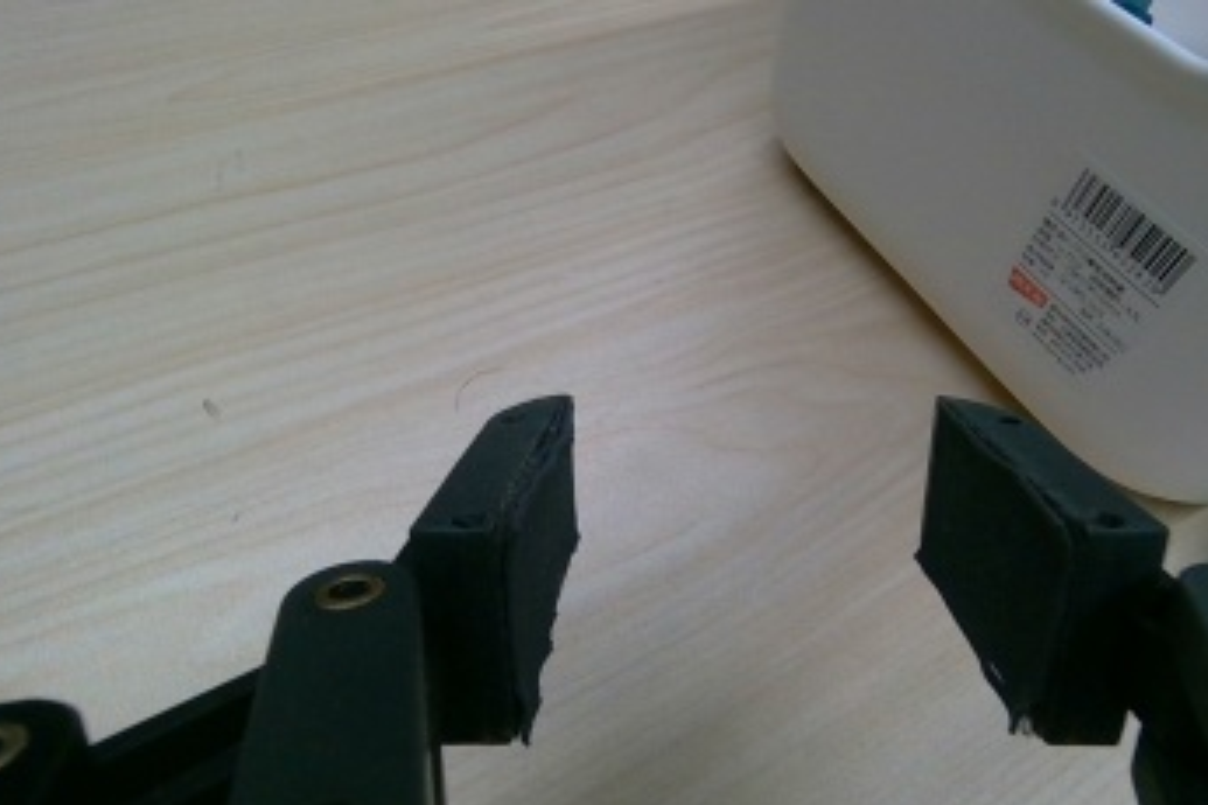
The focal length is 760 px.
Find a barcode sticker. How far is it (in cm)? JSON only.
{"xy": [1104, 264], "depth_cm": 13.6}
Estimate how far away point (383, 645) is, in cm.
6.2
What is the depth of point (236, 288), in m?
0.183
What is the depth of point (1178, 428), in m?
0.142
